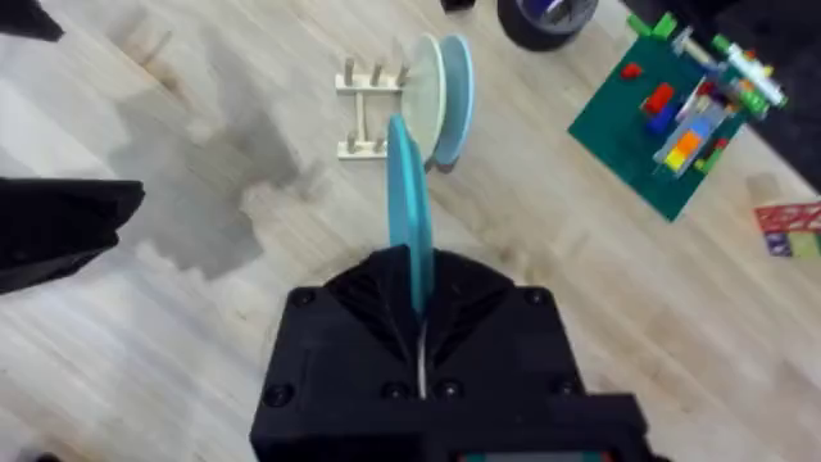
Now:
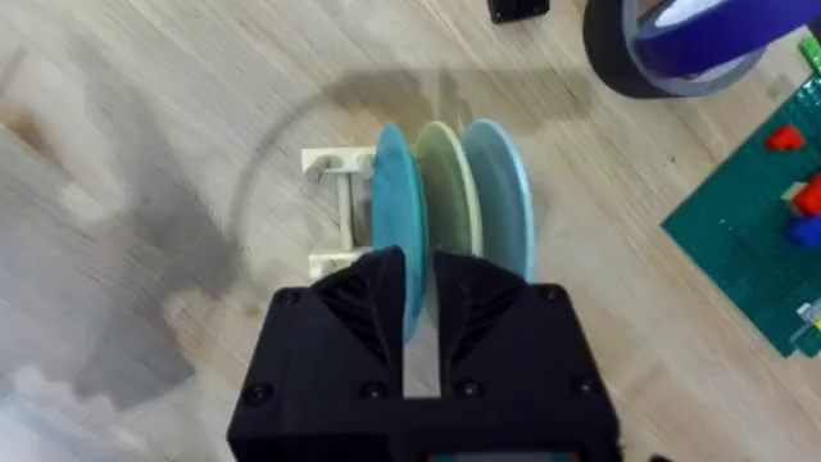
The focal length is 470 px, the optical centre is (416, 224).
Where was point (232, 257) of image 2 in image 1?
[291, 158]
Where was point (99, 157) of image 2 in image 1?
[209, 95]
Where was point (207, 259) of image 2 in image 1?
[274, 160]
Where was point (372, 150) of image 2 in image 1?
[379, 78]
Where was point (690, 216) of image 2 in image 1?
[585, 123]
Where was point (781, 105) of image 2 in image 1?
[625, 55]
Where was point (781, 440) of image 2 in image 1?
[689, 289]
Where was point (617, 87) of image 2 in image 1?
[523, 45]
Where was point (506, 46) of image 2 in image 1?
[454, 25]
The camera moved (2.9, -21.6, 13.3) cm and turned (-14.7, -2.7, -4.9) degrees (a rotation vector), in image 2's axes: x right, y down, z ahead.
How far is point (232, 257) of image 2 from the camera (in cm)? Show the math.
In image 1: (291, 158)
Lens distortion: small
Without the rotation = (291, 158) rotated by (14.7, 2.7, 4.9) degrees = (318, 19)
Shift in y = 19 - 257 = -238 px
Pixels from centre = 19 - 224 = -205 px
Depth = (focal length × move down - pixels from centre × move ahead) / shift = (470 × (-21.6) - (-205) × 13.3) / (-238) = (-10152 - (-2726.5)) / (-238) = -7425.5 / (-238) = 31.2 cm
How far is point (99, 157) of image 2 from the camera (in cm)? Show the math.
In image 1: (209, 95)
Lens distortion: small
Without the rotation = (209, 95) rotated by (14.7, 2.7, 4.9) degrees = (231, -62)
Shift in y = -62 - 157 = -219 px
Pixels from centre = -62 - 224 = -286 px
Depth = (focal length × move down - pixels from centre × move ahead) / shift = (470 × (-21.6) - (-286) × 13.3) / (-219) = (-10152 - (-3803.8)) / (-219) = -6348.2 / (-219) = 29.0 cm
